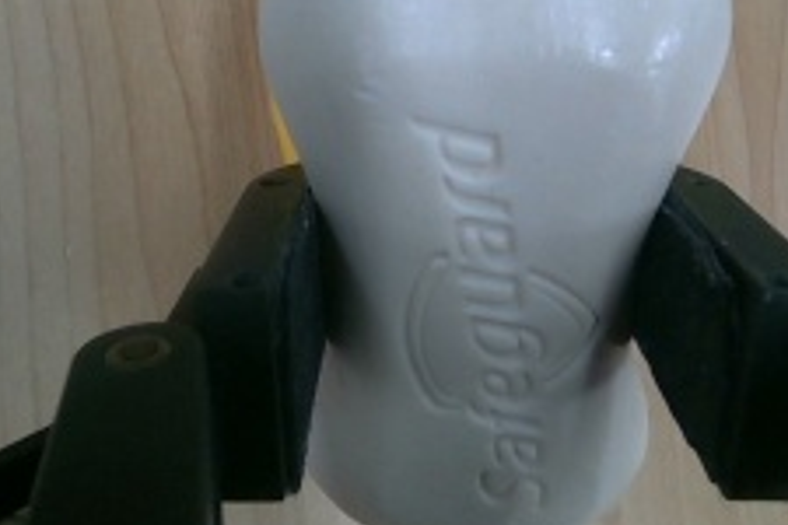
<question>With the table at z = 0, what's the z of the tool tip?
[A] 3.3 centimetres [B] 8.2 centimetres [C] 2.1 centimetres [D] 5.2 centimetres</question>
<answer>B</answer>
